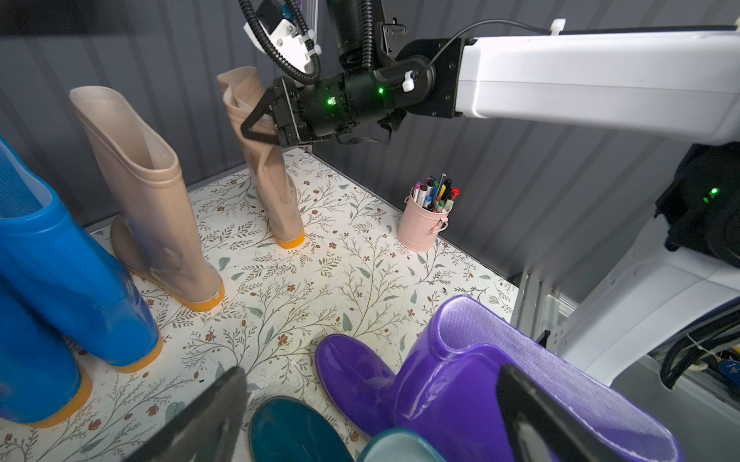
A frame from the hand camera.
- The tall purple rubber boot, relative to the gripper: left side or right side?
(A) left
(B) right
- B
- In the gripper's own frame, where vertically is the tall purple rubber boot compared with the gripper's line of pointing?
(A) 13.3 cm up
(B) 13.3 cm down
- B
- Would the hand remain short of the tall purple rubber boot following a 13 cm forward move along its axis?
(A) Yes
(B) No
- B
